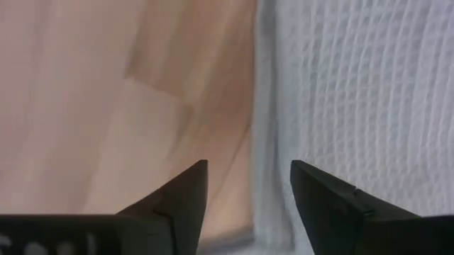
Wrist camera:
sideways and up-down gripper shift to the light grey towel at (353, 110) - 68 millimetres to the right, 17 millimetres up
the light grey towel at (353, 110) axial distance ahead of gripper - 43 millimetres
